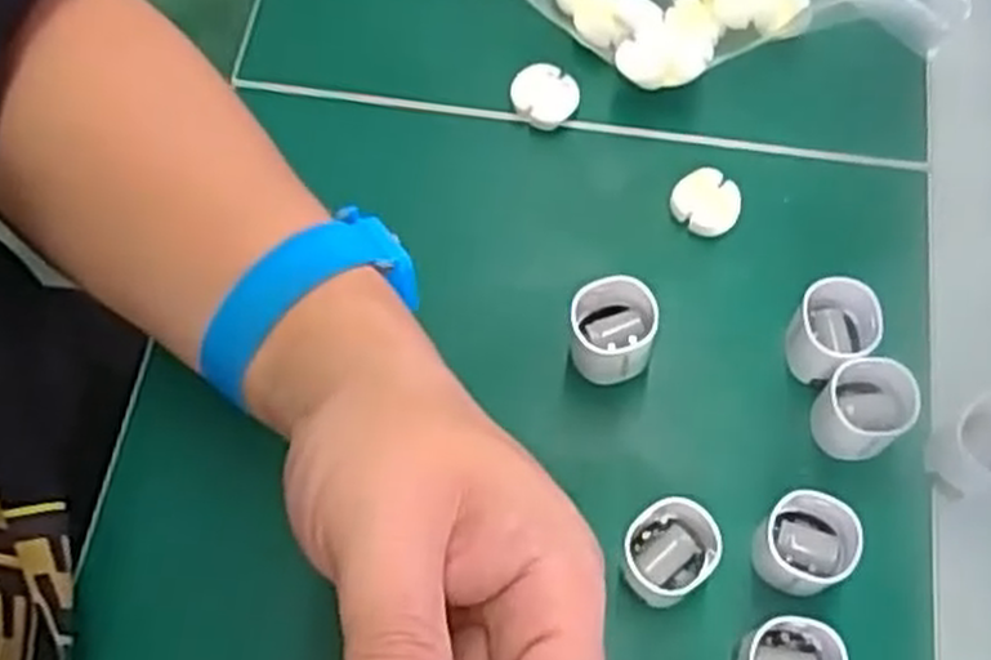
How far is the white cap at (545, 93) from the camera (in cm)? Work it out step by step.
Edge pixels: (509, 95), (581, 95)
True size ≈ 3.0 cm
Size in pixels = 581 − 509 = 72 px
Focal length ≈ 1020 px
Depth = focal length × true size ÷ size in pixels = 1020 × 3.0 ÷ 72 = 42.5 cm
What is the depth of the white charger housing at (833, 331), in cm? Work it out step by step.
Edge pixels: (823, 278), (822, 384)
True size ≈ 3.9 cm
Size in pixels = √((823 − 822)² + (384 − 278)²) = 106 px
Depth = focal length × true size ÷ size in pixels = 1020 × 3.9 ÷ 106 = 37.5 cm
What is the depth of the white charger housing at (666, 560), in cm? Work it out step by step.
Edge pixels: (669, 496), (669, 609)
True size ≈ 3.8 cm
Size in pixels = 609 − 496 = 113 px
Depth = focal length × true size ÷ size in pixels = 1020 × 3.8 ÷ 113 = 34.3 cm
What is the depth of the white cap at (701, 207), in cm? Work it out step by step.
Edge pixels: (668, 202), (742, 202)
True size ≈ 3.0 cm
Size in pixels = 742 − 668 = 74 px
Depth = focal length × true size ÷ size in pixels = 1020 × 3.0 ÷ 74 = 41.4 cm
